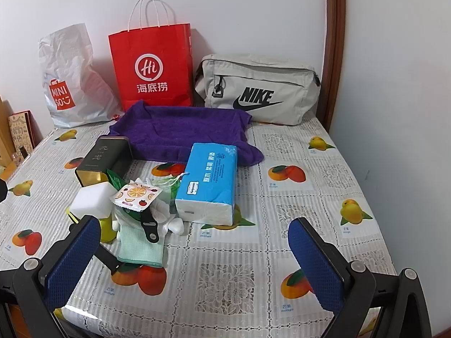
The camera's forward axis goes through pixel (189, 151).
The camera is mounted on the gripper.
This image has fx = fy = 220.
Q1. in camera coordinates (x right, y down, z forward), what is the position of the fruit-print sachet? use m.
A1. (-0.088, 0.062, 0.319)

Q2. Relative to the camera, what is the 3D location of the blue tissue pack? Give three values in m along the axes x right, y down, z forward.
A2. (0.023, 0.045, 0.347)

